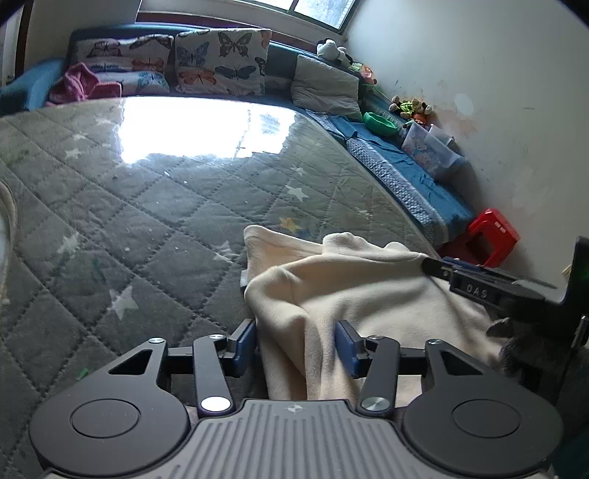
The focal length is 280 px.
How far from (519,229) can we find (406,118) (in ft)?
3.883

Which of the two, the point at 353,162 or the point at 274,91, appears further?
the point at 274,91

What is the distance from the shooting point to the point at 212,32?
44.63 inches

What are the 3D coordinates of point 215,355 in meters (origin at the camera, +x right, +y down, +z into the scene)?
(-0.029, 0.034, 0.090)

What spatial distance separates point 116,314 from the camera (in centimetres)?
14.3

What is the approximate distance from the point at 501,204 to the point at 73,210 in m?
2.070

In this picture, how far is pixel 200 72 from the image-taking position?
1.247 metres

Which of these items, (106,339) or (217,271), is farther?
(217,271)

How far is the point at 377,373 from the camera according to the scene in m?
0.077

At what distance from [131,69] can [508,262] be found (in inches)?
102.50

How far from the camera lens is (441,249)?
5.172 feet

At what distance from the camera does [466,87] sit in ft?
4.700

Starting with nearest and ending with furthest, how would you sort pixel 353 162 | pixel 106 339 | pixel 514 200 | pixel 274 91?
pixel 106 339 → pixel 353 162 → pixel 514 200 → pixel 274 91

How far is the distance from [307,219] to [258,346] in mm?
158

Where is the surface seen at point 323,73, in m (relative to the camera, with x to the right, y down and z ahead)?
(0.203, -1.360, 1.680)

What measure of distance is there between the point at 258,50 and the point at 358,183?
1.580 m

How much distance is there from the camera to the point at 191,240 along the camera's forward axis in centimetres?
20.6

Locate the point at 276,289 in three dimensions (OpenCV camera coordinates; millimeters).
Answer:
(-12, 19, 170)

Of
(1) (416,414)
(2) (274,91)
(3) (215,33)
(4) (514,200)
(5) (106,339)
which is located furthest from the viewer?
(2) (274,91)

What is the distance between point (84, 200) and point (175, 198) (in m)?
0.089

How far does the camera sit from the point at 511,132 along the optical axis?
126.5 centimetres

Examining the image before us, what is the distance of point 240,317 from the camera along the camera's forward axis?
0.179 m

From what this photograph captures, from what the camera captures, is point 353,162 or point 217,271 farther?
point 353,162
